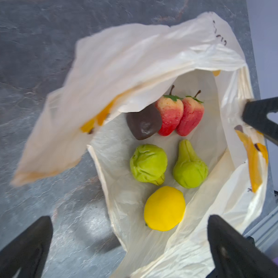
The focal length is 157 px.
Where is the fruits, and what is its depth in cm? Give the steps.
Position in the image: (149, 163)
Endpoints: (130, 159), (166, 167)
Size in pixels = sqrt((166 - 130)**2 + (167 - 159)**2) = 37 px
True size ~ 6.2 cm
Distance from the camera = focal length * true size / size in pixels = 157 * 6.2 / 37 = 26.3 cm
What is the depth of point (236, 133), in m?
0.135
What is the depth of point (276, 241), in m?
0.499
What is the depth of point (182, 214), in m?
0.281
